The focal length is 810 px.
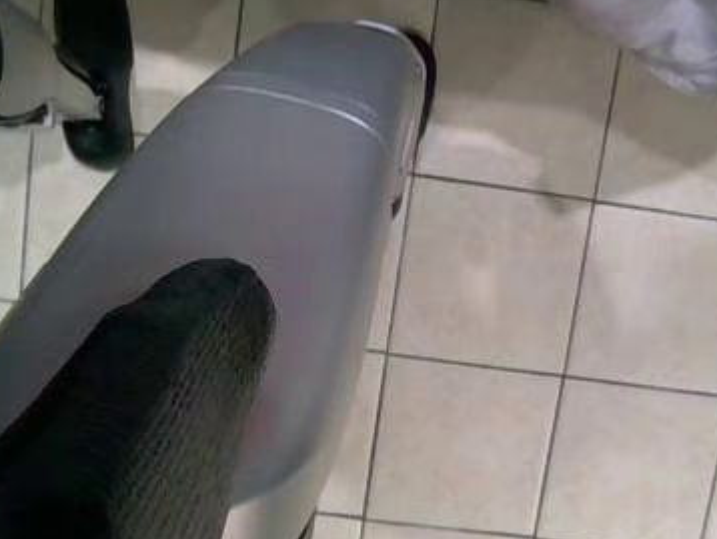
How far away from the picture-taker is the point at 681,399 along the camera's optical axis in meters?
0.795

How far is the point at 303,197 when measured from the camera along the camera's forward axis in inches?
8.61

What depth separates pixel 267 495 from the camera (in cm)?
17.0

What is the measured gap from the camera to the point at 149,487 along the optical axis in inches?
2.76

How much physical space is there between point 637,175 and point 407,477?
15.29 inches

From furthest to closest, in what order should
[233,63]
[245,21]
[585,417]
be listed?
[585,417], [245,21], [233,63]

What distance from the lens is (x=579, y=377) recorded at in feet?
2.621

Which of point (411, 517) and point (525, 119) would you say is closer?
point (525, 119)

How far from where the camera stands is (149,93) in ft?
2.419

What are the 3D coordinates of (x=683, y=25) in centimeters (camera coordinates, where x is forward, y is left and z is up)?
(45.0, -19.2, 14.4)

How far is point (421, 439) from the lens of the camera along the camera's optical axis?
0.834 metres

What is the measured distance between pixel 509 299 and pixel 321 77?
1.805 feet

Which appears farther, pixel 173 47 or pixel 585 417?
pixel 585 417

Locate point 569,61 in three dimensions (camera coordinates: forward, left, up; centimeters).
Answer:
(71.6, -19.5, 19.1)

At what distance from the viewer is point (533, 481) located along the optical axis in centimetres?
83.3

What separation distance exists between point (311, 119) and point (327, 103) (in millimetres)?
11

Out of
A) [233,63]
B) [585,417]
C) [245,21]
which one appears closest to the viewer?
[233,63]

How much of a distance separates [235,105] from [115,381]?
0.569 ft

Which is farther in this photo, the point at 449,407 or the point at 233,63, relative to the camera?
the point at 449,407

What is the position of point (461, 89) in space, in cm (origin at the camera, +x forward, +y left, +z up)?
(73.3, -9.6, 16.6)

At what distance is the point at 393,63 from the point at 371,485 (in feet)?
1.929

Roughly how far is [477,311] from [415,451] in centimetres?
16.5

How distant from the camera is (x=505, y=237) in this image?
30.19 inches
